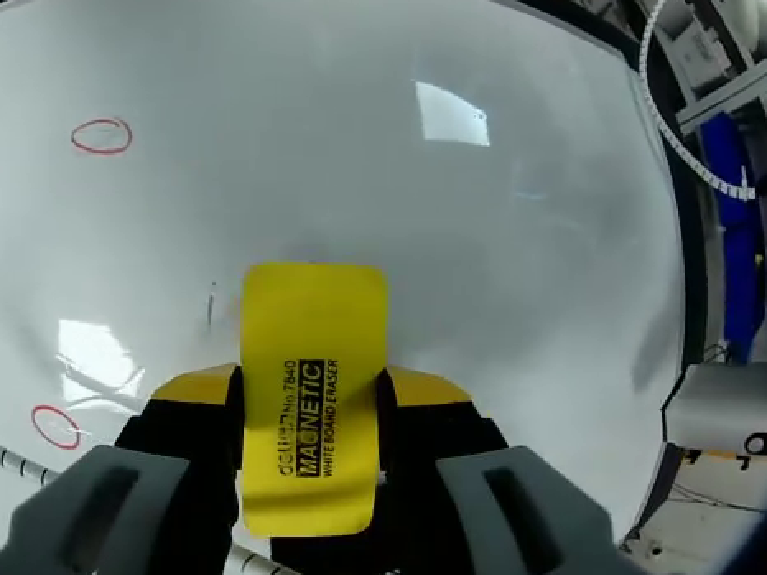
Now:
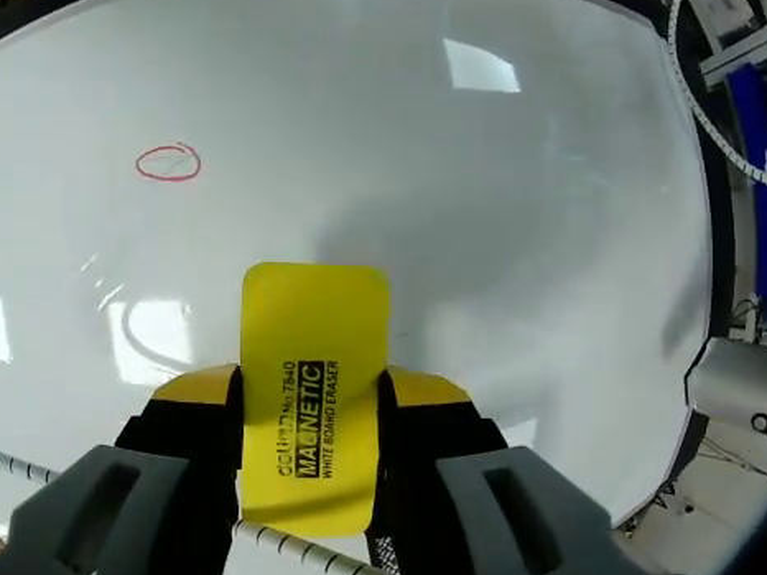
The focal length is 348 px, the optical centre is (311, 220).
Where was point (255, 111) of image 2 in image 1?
[208, 103]
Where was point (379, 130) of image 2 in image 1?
[334, 138]
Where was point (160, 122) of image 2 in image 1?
[112, 104]
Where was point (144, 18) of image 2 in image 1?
[121, 4]
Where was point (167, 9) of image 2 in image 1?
out of view
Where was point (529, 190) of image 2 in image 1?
[492, 218]
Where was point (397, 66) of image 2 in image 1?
[362, 77]
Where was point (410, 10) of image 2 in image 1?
[384, 27]
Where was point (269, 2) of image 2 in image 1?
[243, 3]
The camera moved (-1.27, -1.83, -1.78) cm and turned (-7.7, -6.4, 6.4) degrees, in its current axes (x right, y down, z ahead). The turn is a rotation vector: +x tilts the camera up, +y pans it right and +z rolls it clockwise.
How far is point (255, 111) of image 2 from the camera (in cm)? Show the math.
Same point in image 1: (208, 103)
Lens distortion: too large to triangulate
Depth: about 18.4 cm
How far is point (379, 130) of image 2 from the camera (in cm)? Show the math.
Same point in image 1: (334, 138)
Lens distortion: small
With the camera's turn undone = (334, 138) rotated by (7.7, 6.4, -6.4) degrees = (363, 81)
Disparity in y = 81 - 130 = -49 px
Pixels from centre = 81 - 220 = -139 px
Depth = (focal length * move down - pixels from centre * move ahead) / disparity = (348 * (-1.83) - (-139) * (-1.78)) / (-49) = (-636.84 - 247.42) / (-49) = -884.26 / (-49) = 18.0 cm
